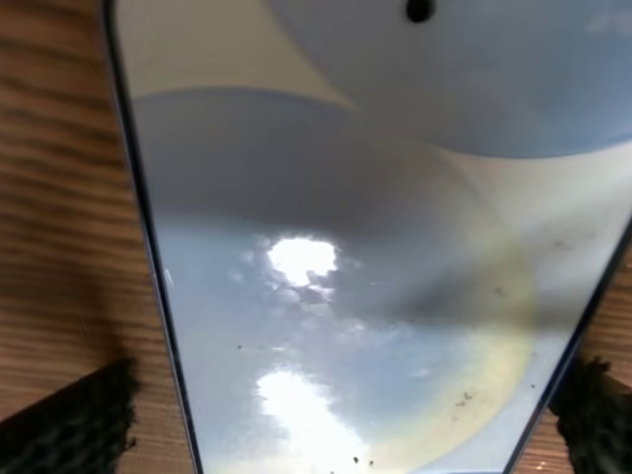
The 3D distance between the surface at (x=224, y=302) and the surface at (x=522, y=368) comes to six centimetres.
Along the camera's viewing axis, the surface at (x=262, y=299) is eight centimetres out.
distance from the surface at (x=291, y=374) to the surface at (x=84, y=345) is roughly five centimetres
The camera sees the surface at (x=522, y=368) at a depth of nine centimetres.
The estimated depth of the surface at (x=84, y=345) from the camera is nine centimetres.
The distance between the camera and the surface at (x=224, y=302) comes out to eight centimetres.
